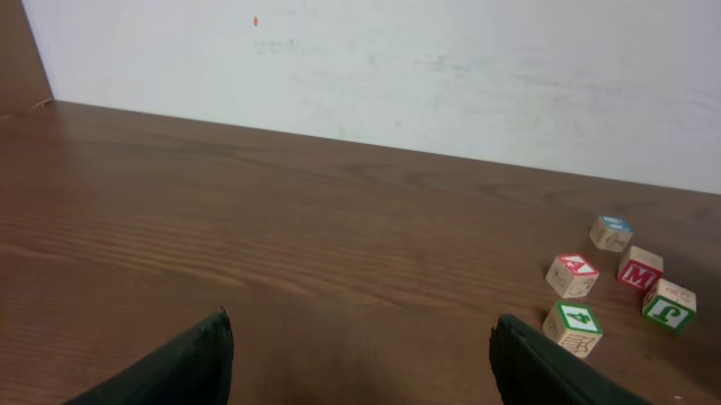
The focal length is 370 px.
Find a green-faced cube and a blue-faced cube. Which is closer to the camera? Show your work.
Green-faced cube: pixel (669, 302), depth ≈ 32.9 cm
Blue-faced cube: pixel (612, 232), depth ≈ 42.0 cm
Compare the depths: 32.9 < 42.0
Closer to the camera: green-faced cube
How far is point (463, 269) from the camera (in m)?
0.376
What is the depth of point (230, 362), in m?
0.098
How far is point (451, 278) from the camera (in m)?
0.362
